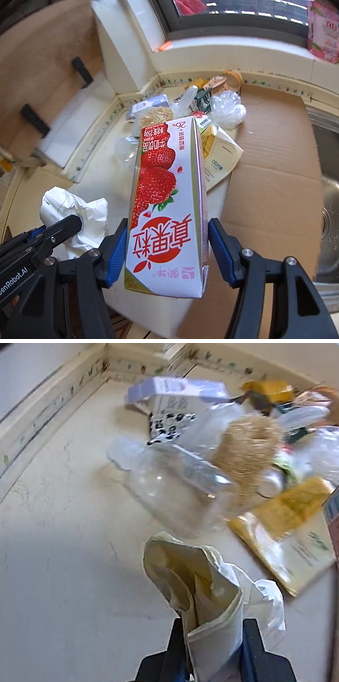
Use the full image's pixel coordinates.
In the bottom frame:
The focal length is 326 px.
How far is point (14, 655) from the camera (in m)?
0.190
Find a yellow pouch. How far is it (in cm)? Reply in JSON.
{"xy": [290, 528], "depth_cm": 30.8}
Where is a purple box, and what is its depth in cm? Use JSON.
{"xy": [174, 394], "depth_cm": 31.6}
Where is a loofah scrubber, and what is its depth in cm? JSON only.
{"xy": [248, 449], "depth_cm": 24.6}
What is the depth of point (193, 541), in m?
0.275
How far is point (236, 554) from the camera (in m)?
0.281
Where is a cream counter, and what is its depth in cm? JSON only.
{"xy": [27, 592], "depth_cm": 21.4}
